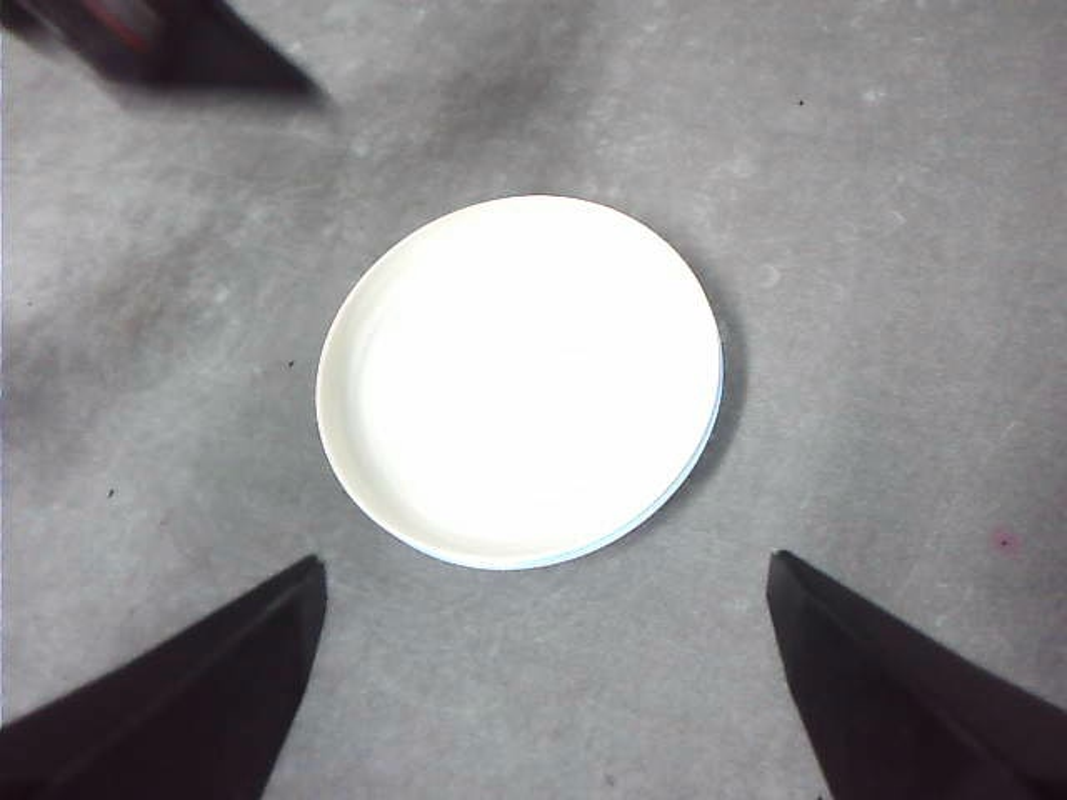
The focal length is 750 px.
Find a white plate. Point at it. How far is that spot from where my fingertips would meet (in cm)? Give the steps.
Where the fingertips would meet: pixel (552, 578), depth ≈ 12.3 cm
White plate: pixel (520, 387), depth ≈ 40.0 cm
Ahead = object depth - fingertip depth = 40.0 - 12.3 = 27.7 cm
Right of the fingertips ≈ -1.5 cm
Down from the fingertips ≈ -3.5 cm
Total distance = √(ahead² + right² + down²) = √(27.7² + (-1.5)² + (-3.5)²) = 28.0 cm
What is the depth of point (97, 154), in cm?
57.7
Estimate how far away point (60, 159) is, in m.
0.59
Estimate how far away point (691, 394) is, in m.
0.36
